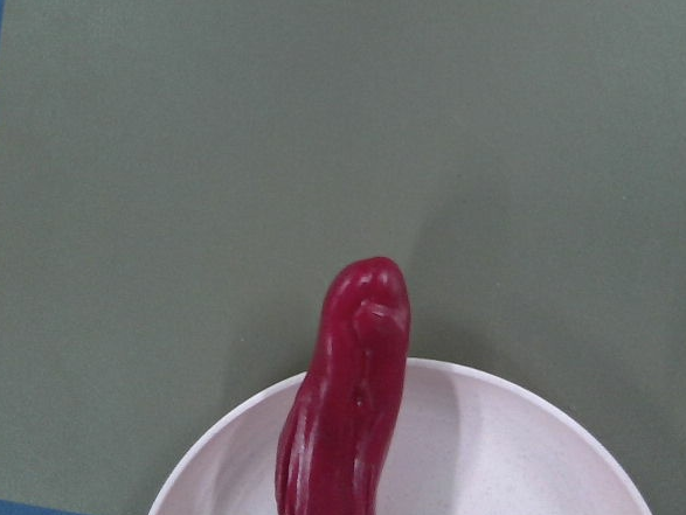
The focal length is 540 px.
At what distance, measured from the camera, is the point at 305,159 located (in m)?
0.220

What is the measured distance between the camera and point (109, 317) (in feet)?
0.747

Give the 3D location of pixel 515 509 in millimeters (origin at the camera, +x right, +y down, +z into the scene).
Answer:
(67, 98, 210)

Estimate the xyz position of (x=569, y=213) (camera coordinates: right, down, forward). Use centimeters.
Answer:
(8.9, -1.8, 21.4)

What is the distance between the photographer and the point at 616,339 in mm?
214

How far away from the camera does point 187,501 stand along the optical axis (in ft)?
0.676

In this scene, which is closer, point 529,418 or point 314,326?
point 529,418

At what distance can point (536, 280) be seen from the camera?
215 millimetres

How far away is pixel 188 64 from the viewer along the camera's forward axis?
22.3 cm

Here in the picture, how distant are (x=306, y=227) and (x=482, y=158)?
0.247 feet

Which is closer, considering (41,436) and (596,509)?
(596,509)

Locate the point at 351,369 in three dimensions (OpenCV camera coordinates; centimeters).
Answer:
(0.2, 3.4, 16.2)

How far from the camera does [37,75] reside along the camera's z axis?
0.227 meters

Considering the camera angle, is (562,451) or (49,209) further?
(49,209)

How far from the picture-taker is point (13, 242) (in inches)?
9.03

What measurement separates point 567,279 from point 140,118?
0.607 ft

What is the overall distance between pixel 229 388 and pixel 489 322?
109mm

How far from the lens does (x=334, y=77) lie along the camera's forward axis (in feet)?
0.718

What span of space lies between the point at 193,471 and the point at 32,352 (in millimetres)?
92

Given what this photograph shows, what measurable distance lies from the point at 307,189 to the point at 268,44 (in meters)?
0.061

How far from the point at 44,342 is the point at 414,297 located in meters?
0.157
